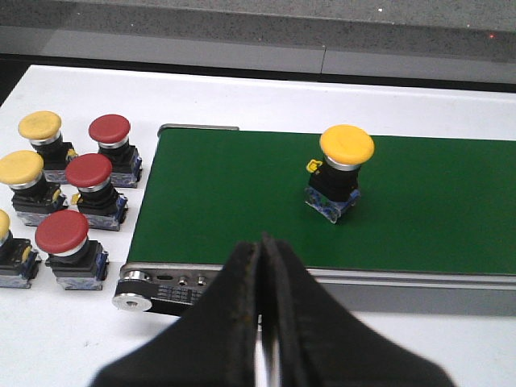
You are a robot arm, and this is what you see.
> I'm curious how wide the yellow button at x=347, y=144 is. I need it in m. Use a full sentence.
The true width of the yellow button at x=347, y=144 is 0.037 metres.
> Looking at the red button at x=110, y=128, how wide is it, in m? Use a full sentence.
The red button at x=110, y=128 has a width of 0.036 metres.
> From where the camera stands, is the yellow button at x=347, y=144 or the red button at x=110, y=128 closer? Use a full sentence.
Between the yellow button at x=347, y=144 and the red button at x=110, y=128, the lens is nearest to the yellow button.
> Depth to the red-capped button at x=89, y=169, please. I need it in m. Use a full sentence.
The depth of the red-capped button at x=89, y=169 is 0.339 metres.
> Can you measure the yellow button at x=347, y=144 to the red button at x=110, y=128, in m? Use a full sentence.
The Euclidean distance from the yellow button at x=347, y=144 to the red button at x=110, y=128 measures 0.226 metres.
